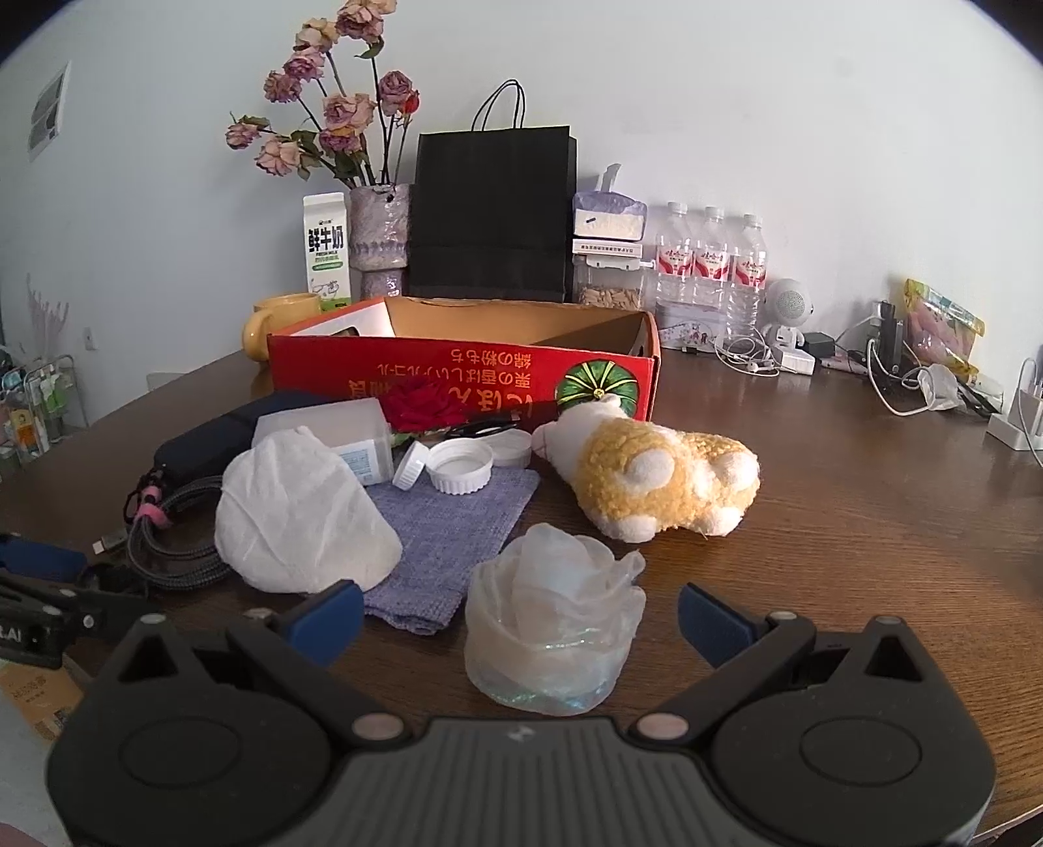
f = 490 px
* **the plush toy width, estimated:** 0.06m
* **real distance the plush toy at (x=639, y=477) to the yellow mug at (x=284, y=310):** 0.52m
